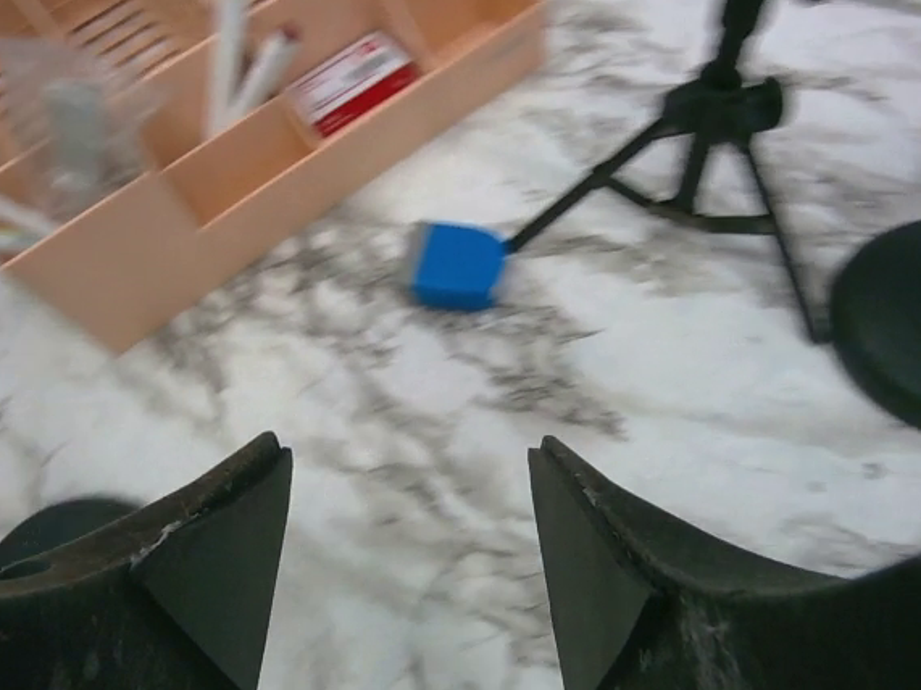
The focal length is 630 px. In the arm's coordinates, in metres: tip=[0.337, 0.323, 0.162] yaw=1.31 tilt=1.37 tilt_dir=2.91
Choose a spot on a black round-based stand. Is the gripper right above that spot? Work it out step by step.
Black round-based stand: at (887, 292)
Spot straight below the gripper: (471, 572)
Error right in the image ≈ 0.197 m
Error up in the image ≈ 0.110 m
Image right, in the arm's axes = (cos(yaw), sin(yaw)) = (cos(1.31), sin(1.31)) = (0.258, 0.966)
Image up, in the arm's axes = (-sin(yaw), cos(yaw)) = (-0.966, 0.258)
Move = error right · image right + error up · image up = 0.197 · (0.258, 0.966) + 0.110 · (-0.966, 0.258) = (-0.055, 0.219) m
Target = tip + move = (0.337, 0.323) + (-0.055, 0.219) = (0.282, 0.542) m
Length of the move = √((-0.055)² + 0.219²) = 0.226 m
Lined up (within 0.02 m)? 0.226 ≥ 0.02, so no
